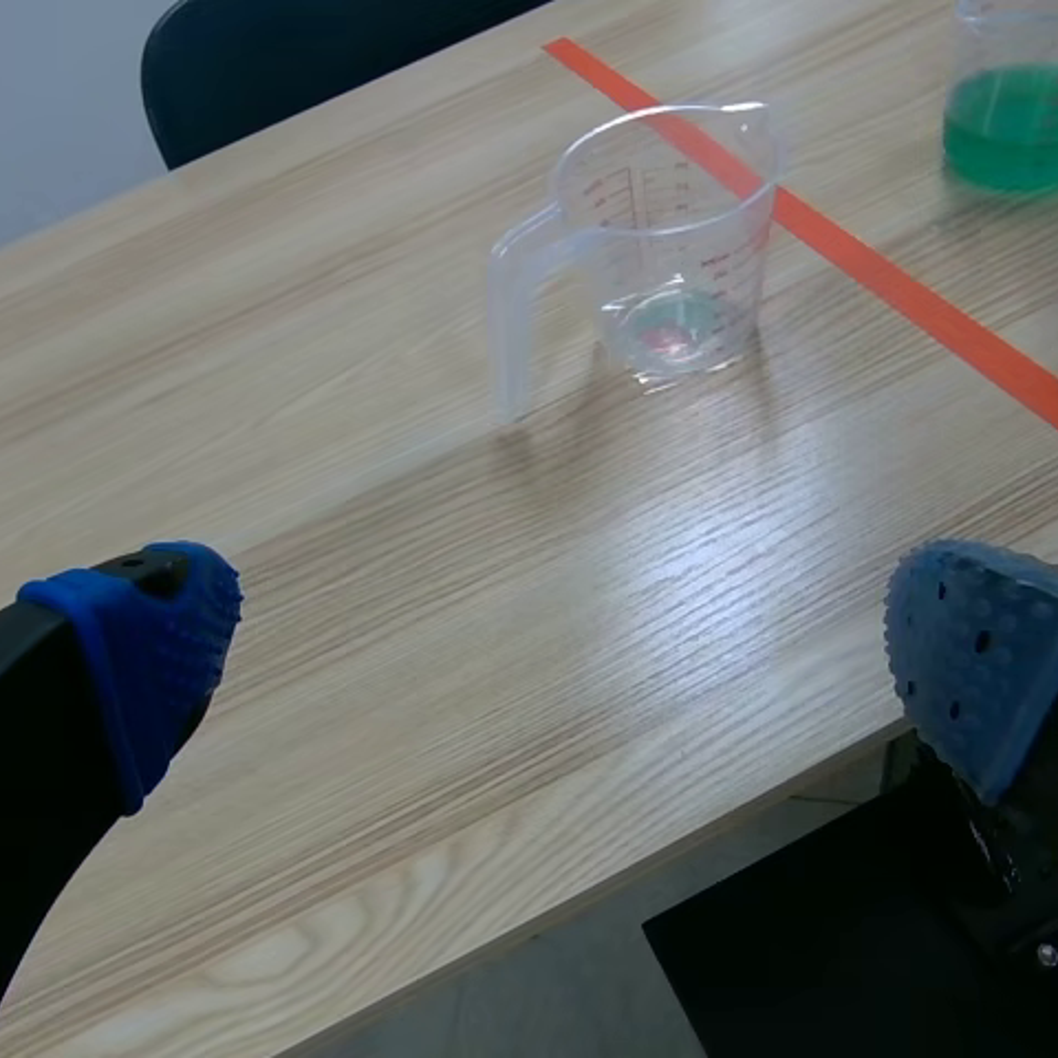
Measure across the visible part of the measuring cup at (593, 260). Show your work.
Physical size: about 11.1 cm
Edge pixels: (491, 287), (769, 216)
Size in the image = sqrt((769 - 491)^2 + (287 - 216)^2) = 287 px
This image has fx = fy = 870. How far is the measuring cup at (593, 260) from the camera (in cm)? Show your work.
Depth = focal length * physical size / size in the image = 870 * 11.1 / 287 = 33.6 cm
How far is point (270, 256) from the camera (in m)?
0.532
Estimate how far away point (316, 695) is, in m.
0.334
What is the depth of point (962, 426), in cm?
34.1
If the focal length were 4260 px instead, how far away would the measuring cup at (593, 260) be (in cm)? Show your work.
Depth = focal length * physical size / size in the image = 4260 * 11.1 / 287 = 164.8 cm
